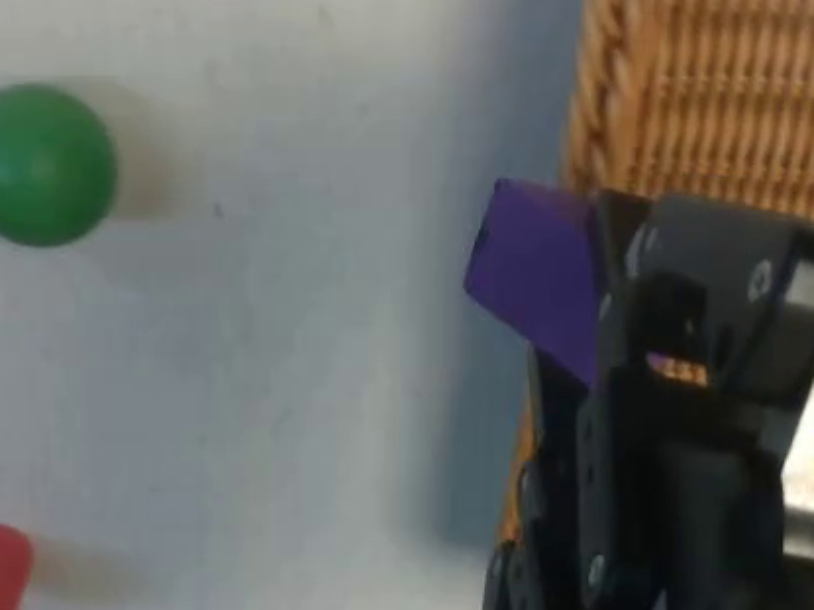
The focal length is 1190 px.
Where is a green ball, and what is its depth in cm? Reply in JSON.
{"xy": [36, 161], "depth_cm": 32.0}
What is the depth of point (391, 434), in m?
0.44
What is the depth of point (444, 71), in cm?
35.0
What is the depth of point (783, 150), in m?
0.36
